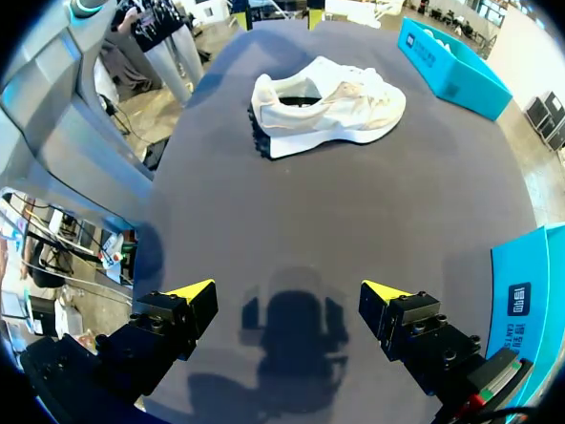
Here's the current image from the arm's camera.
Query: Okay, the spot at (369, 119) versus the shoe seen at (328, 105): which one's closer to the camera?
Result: shoe seen at (328, 105)
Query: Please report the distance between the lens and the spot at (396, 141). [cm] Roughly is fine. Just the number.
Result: 31
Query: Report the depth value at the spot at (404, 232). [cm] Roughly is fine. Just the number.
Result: 25
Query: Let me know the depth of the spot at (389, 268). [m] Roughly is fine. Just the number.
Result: 0.24
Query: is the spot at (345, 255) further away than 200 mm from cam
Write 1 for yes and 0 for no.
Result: 1
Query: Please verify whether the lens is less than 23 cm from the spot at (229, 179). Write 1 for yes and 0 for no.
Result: 0
